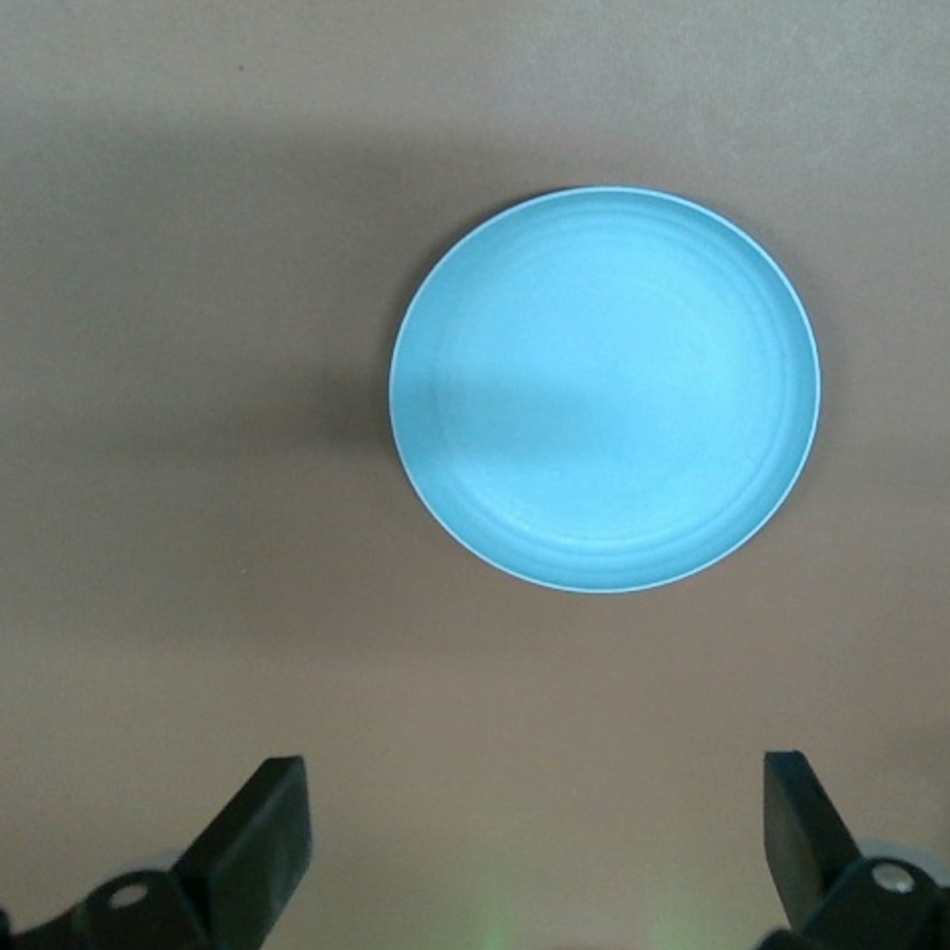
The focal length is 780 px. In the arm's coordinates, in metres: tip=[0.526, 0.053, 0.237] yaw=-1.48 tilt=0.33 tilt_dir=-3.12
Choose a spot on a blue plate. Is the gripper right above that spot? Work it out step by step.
Blue plate: pixel (605, 378)
Where the gripper would land: (571, 399)
Offset right in the picture ≈ 0.017 m
Offset up in the picture ≈ 0.010 m
Picture right, in the arm's axes = (cos(yaw), sin(yaw)) = (cos(-1.48), sin(-1.48)) = (0.091, -0.996)
Picture up, in the arm's axes = (-sin(yaw), cos(yaw)) = (0.996, 0.091)
Move = offset right * picture right + offset up * picture up = 0.017 * (0.091, -0.996) + 0.010 * (0.996, 0.091) = (0.012, -0.016) m
New position = tip + move = (0.526, 0.053) + (0.012, -0.016) = (0.538, 0.037) m
Length of the move = sqrt(0.012^2 + (-0.016)^2) = 0.02000 m
Lined up (within 0.02 m)? 0.02000 >= 0.02, so no
